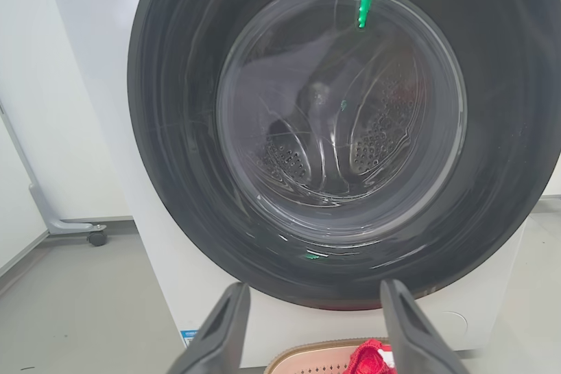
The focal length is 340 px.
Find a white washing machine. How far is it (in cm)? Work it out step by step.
Position in the image: (332, 122)
Opposite edges: (120, 178), (547, 178)
Size in pixels = 547 - 120 = 427 px
True size ≈ 51.8 cm
Depth = focal length × true size / size in pixels = 340 × 51.8 / 427 = 41.2 cm
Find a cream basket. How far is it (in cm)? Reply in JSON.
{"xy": [311, 364], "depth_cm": 53.1}
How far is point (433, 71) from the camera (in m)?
0.40
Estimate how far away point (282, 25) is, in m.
0.38
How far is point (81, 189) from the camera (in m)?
1.11
